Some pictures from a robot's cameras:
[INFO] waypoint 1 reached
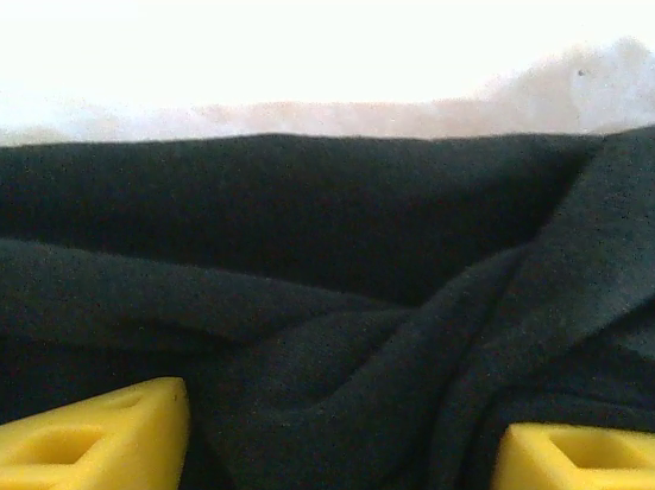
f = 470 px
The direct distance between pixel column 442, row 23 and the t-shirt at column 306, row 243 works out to 3 inches.
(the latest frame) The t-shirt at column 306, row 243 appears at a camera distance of 4 inches.
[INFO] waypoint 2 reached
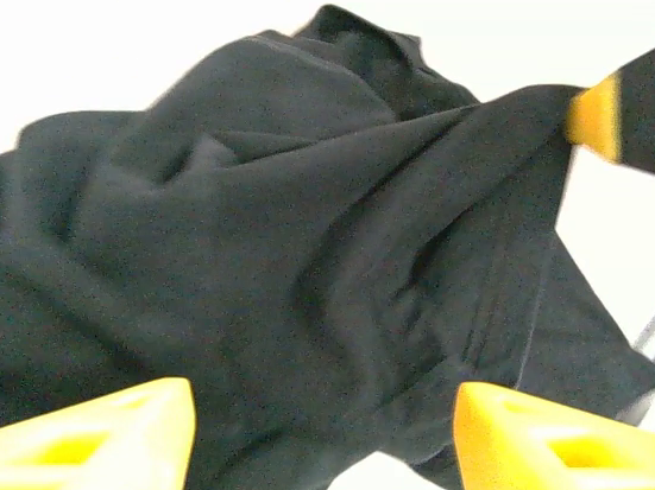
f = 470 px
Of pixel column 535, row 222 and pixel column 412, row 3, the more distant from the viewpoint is pixel column 412, row 3.
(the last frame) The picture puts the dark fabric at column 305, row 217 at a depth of 8 inches.
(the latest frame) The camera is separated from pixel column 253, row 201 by 7 inches.
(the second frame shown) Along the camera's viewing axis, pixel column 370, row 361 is 8 inches out.
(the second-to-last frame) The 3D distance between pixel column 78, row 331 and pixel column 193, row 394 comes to 1 inch.
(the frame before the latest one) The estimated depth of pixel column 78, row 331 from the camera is 3 inches.
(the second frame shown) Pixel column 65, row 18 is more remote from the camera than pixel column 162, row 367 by 4 inches.
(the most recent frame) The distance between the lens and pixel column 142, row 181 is 7 inches.
